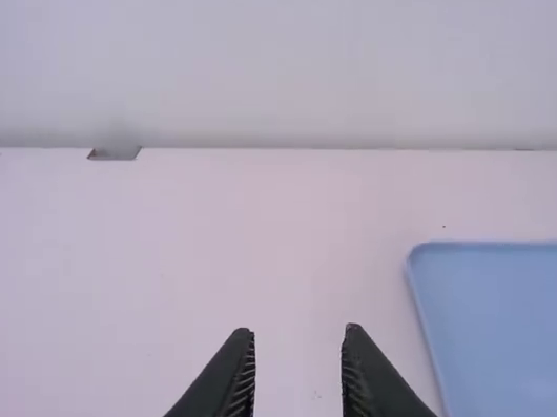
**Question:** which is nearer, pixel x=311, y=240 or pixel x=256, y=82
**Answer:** pixel x=311, y=240

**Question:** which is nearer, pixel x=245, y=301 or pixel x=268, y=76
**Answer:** pixel x=245, y=301

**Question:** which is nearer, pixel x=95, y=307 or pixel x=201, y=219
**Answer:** pixel x=95, y=307

